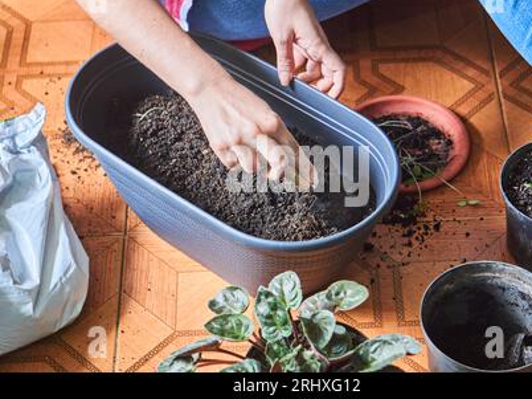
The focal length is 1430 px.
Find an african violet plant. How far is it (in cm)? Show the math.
Pixel: (290, 333)
Endpoints: (158, 367), (412, 338)
Size in pixels = sqrt((412 - 158)**2 + (367 - 338)**2) = 256 px
Actual size ~ 22.8 cm
Depth = focal length * actual size / size in pixels = 1430 * 22.8 / 256 = 127.4 cm
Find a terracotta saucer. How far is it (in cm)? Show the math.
Pixel: (434, 119)
Endpoints: (384, 96), (465, 165)
Size in pixels = sqrt((465 - 384)**2 + (165 - 96)**2) = 106 px
Actual size ~ 12.5 cm
Depth = focal length * actual size / size in pixels = 1430 * 12.5 / 106 = 168.6 cm
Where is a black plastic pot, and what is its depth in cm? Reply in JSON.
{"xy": [486, 313], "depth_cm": 146.3}
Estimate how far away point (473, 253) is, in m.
1.580
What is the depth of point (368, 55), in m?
1.781
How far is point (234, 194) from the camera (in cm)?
152.5
